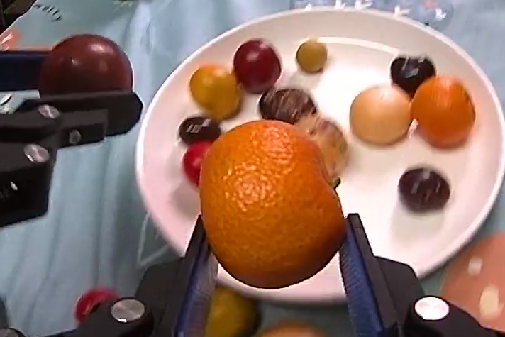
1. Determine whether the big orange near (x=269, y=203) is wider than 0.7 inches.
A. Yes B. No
A.
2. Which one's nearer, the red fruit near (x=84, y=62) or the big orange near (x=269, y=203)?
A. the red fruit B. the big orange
B.
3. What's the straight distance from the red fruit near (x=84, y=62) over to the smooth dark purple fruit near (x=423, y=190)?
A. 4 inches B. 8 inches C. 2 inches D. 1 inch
B.
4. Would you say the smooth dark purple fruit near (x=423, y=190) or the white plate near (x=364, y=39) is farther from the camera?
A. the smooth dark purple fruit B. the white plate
B.
